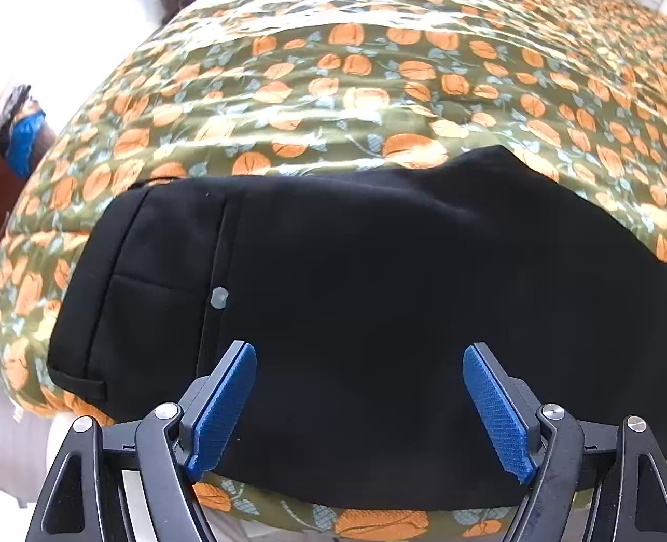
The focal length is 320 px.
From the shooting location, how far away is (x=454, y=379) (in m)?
0.165

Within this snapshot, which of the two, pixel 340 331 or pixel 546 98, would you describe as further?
pixel 546 98

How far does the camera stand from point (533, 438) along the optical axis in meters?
0.061

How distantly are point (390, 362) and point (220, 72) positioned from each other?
398mm

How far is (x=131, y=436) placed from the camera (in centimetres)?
6.7

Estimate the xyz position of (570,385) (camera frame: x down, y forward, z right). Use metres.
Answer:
(0.078, 0.159, 0.154)

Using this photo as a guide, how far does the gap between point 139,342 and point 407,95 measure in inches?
12.85

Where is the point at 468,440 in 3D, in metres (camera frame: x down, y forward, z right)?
(0.097, 0.152, 0.074)

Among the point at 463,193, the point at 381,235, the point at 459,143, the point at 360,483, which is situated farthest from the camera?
the point at 459,143

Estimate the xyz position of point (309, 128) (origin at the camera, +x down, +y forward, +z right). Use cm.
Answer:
(-12.9, 27.1, -2.3)

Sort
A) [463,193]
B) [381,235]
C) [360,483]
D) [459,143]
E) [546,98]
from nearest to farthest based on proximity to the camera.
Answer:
[360,483] < [381,235] < [463,193] < [459,143] < [546,98]

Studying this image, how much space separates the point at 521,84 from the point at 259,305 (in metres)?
0.406

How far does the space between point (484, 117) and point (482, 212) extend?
6.30 inches

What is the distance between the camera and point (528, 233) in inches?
7.95

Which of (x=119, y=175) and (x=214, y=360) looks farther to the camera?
(x=119, y=175)

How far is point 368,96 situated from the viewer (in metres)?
0.292

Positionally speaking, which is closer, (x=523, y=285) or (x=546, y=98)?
(x=523, y=285)

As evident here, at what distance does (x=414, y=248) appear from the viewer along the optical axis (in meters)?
0.188

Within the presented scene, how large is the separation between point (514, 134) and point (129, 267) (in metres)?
0.356

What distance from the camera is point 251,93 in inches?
12.45

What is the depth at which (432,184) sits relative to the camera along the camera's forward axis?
213mm

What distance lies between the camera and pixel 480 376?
96 millimetres

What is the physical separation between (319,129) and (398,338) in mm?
197
